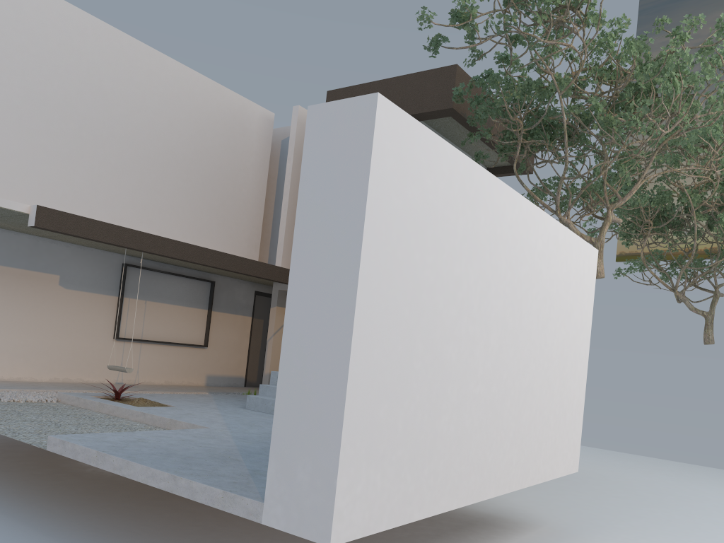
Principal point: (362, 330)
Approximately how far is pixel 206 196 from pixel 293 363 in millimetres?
9268

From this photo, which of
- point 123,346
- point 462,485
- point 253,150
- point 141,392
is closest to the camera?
point 462,485

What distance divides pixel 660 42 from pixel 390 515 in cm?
2163

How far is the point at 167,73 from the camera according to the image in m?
11.0

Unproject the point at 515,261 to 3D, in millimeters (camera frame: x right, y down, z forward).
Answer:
(1191, -534, 4859)

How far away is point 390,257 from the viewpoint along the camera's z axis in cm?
345

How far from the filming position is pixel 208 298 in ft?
39.5

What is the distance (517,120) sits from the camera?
8.17 m

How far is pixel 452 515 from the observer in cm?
677

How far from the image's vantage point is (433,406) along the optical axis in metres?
3.95

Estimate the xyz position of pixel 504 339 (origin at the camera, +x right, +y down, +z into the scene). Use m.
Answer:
(1.09, 0.07, 4.79)

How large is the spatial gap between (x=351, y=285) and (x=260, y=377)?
413 inches

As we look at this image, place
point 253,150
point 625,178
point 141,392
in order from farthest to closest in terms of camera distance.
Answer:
point 253,150 → point 141,392 → point 625,178

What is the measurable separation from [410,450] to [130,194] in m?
8.58

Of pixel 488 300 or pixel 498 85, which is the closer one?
pixel 488 300

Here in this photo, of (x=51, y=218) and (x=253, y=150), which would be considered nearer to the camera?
(x=51, y=218)

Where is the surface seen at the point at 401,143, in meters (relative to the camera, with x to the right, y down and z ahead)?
(0.22, -1.04, 3.46)

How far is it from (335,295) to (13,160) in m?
7.88

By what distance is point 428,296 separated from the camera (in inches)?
150

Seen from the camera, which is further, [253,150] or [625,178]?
[253,150]

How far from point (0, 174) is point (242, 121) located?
194 inches

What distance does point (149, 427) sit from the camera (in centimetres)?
650

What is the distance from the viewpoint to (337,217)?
3.34 metres
